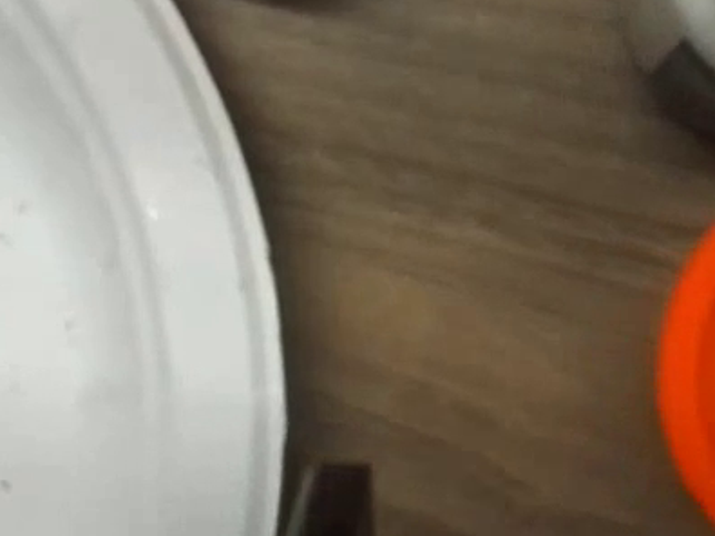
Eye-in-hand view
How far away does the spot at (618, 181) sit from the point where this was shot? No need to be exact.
8 inches
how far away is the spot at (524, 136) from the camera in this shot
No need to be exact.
8 inches
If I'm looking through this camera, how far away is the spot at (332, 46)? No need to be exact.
8 inches
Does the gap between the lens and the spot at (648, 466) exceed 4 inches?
Yes
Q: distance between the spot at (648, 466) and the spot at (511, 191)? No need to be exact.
2 inches
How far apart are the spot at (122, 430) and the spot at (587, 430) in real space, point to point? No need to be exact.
3 inches
